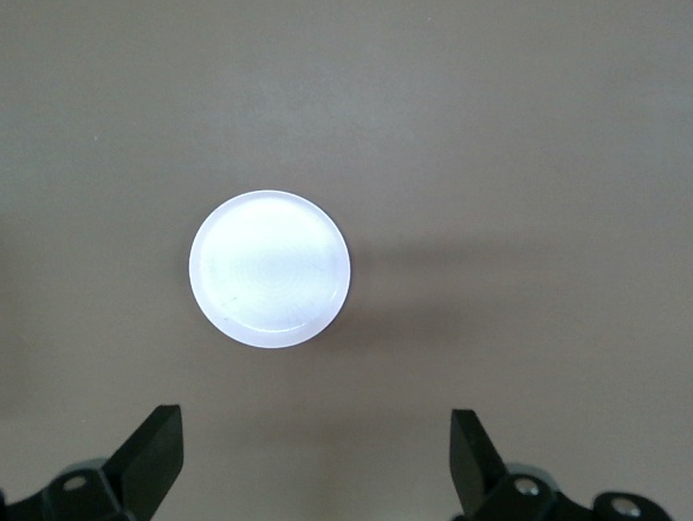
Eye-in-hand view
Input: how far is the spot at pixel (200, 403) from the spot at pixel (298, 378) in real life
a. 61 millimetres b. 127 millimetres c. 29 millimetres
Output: b.
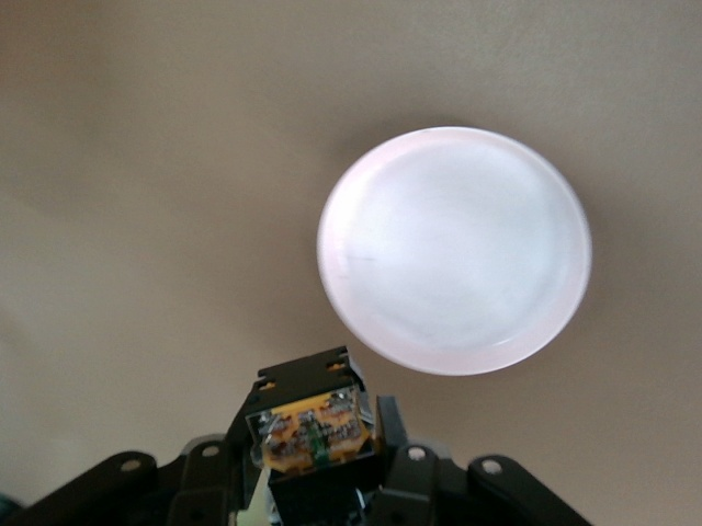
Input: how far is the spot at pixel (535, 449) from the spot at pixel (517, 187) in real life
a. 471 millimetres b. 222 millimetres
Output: b.
